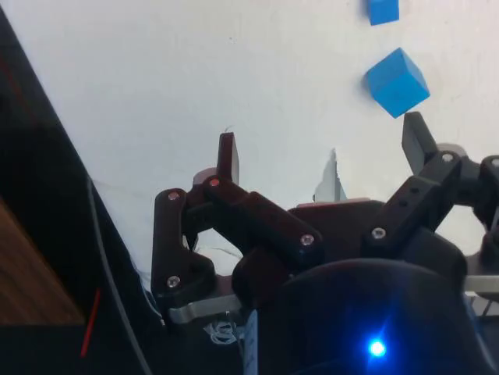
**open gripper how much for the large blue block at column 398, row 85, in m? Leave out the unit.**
0.060

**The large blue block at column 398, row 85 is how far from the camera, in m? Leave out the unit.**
0.540

